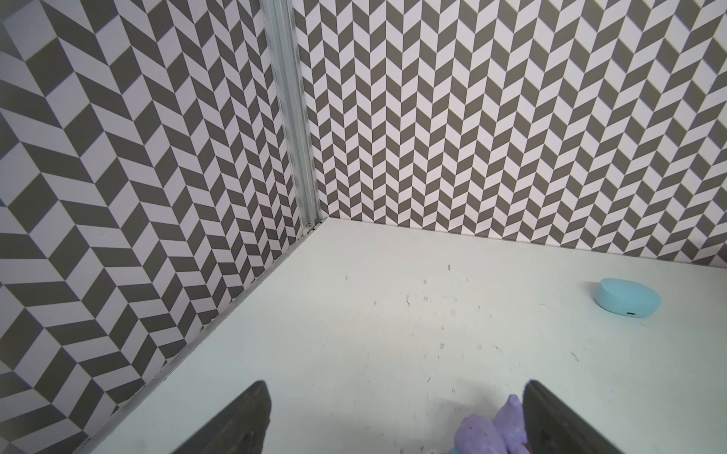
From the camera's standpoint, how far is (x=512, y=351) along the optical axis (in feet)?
0.849

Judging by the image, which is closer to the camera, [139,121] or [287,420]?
[287,420]

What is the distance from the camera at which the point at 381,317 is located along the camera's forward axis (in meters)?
0.295

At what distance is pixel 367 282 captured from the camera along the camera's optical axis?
35.0 cm

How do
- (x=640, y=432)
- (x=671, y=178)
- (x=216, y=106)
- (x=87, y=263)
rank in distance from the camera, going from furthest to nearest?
1. (x=671, y=178)
2. (x=216, y=106)
3. (x=87, y=263)
4. (x=640, y=432)

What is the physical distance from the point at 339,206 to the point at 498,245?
1.041 ft

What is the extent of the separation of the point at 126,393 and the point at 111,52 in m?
0.302

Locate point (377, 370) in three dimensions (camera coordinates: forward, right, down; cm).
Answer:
(24.0, -0.6, 11.4)

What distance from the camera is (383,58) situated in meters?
0.398

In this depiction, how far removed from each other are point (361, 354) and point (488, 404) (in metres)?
0.120

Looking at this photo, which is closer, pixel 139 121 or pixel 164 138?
pixel 139 121

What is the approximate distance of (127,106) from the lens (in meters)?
0.229

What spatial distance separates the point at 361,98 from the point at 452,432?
1.474ft

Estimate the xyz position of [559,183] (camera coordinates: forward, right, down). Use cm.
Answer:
(41.2, 28.6, -9.0)

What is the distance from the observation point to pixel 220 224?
341 millimetres

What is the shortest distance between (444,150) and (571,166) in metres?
0.197

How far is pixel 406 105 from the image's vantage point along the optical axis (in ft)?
1.381

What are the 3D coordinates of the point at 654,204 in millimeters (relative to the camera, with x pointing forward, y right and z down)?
(387, 417, -57)

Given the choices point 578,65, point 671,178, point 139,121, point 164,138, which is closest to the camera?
point 139,121

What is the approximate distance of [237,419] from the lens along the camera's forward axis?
7.5 centimetres

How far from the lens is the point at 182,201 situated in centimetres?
28.9

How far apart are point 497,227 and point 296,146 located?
394 mm
